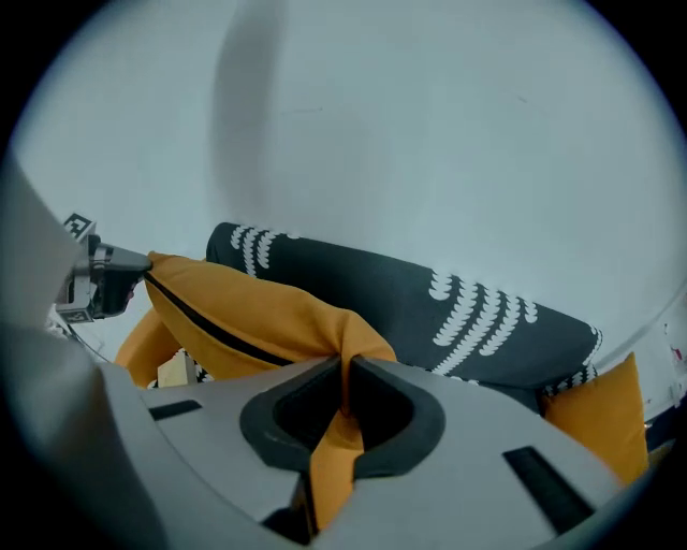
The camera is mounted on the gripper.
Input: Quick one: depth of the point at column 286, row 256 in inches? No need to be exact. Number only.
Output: 17
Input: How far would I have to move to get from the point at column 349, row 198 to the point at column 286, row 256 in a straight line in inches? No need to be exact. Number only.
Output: 9
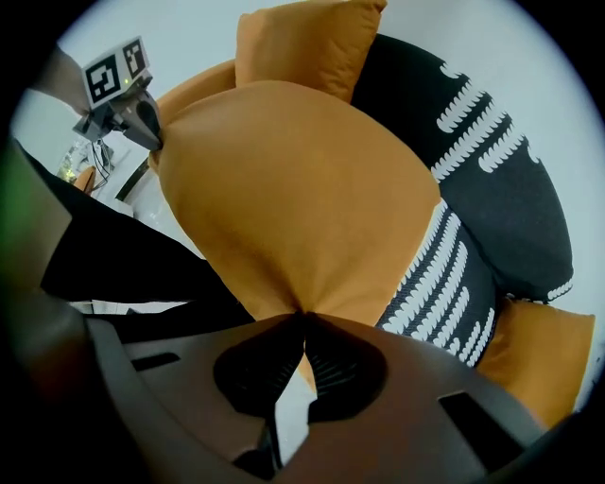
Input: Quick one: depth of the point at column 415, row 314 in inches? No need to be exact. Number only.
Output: 9
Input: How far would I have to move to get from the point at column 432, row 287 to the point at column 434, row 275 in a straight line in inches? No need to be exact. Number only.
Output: 1
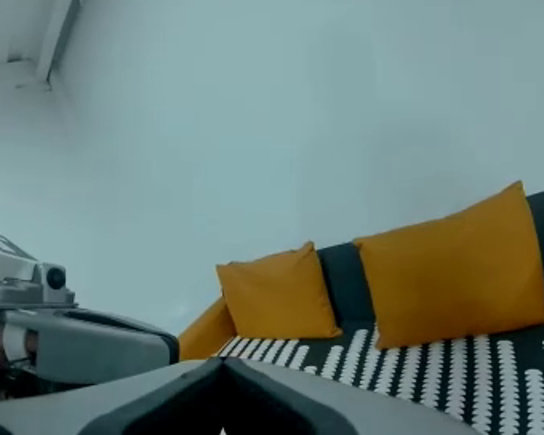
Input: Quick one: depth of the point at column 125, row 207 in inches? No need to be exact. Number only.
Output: 63
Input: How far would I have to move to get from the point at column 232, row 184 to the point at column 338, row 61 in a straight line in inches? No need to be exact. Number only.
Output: 26
